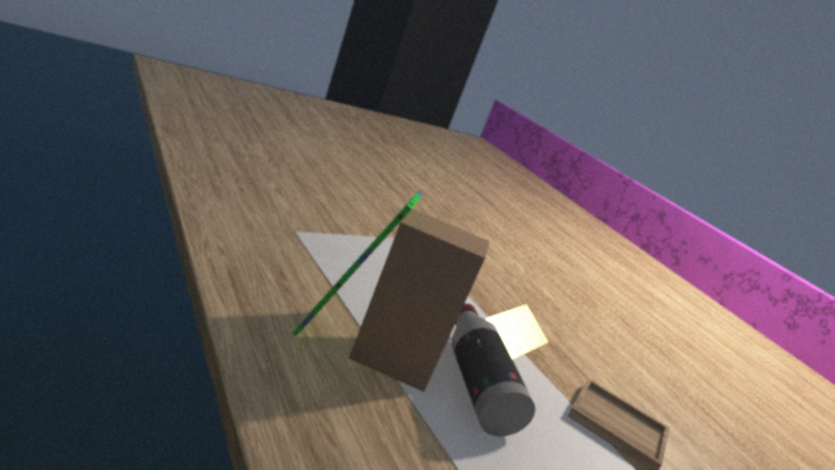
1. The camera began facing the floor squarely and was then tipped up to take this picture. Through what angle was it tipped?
About 68°
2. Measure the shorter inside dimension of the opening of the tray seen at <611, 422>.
About 7.4 centimeters
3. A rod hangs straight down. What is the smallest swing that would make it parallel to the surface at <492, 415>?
About 0°
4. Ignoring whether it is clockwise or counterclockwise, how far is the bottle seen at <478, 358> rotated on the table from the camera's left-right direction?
About 79°
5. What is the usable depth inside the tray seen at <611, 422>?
About 0.8 centimeters
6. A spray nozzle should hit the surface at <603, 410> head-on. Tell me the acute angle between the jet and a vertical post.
About 0°
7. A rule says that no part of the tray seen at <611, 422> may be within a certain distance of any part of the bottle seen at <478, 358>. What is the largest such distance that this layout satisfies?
About 7.9 centimeters
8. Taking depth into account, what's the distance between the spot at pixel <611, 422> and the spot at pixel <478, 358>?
About 18.9 centimeters
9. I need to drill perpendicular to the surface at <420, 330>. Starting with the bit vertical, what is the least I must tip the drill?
About 90°
